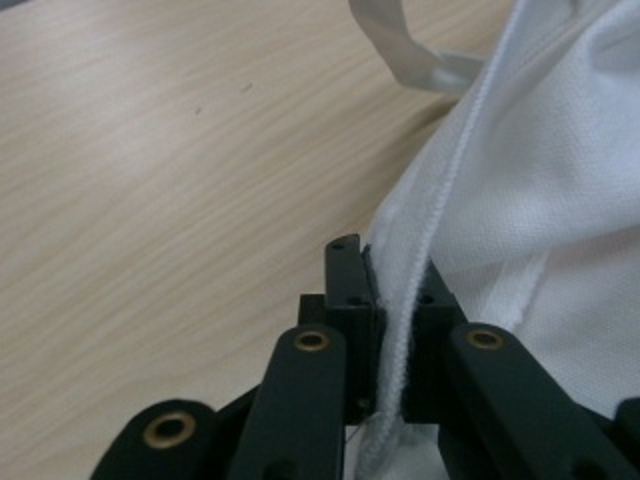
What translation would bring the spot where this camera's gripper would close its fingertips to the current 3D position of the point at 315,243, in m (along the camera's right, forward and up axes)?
(-0.016, 0.100, 0.006)

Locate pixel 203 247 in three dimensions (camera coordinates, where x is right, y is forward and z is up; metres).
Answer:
(-0.057, 0.216, -0.003)

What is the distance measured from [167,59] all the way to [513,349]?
31.1 centimetres

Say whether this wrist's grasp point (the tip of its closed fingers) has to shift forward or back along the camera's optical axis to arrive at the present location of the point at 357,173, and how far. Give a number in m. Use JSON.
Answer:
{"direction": "forward", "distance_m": 0.120}

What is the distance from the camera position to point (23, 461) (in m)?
0.173

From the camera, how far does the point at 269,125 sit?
25.9 centimetres

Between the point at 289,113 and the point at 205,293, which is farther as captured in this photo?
the point at 289,113

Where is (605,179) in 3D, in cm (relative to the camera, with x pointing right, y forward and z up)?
(8.8, 13.0, 1.9)

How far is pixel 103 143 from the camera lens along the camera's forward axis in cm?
26.6

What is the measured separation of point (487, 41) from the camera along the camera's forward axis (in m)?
0.285

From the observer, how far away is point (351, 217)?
0.717 ft

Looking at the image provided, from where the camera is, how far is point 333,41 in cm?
30.0

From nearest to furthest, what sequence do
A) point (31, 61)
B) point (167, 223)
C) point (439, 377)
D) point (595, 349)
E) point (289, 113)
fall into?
point (439, 377) → point (595, 349) → point (167, 223) → point (289, 113) → point (31, 61)

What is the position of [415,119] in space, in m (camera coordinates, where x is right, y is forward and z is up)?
(0.055, 0.249, 0.070)

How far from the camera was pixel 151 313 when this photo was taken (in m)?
0.200

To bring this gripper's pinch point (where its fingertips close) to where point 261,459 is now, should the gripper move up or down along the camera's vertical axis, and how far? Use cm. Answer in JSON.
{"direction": "down", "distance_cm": 1.7}

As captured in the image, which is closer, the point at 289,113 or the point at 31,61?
the point at 289,113

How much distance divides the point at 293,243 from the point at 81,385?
0.109 m

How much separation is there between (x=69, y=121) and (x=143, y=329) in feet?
0.540

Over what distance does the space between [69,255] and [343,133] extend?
0.519 ft

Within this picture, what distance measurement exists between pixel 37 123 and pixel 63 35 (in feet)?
0.333

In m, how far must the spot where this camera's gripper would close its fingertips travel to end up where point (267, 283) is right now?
0.098

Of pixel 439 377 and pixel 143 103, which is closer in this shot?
pixel 439 377

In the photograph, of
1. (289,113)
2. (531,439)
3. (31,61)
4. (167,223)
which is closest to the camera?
(531,439)

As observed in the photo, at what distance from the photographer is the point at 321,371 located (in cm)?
6.4

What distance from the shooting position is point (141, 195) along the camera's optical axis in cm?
23.9

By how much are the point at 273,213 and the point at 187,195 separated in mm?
50
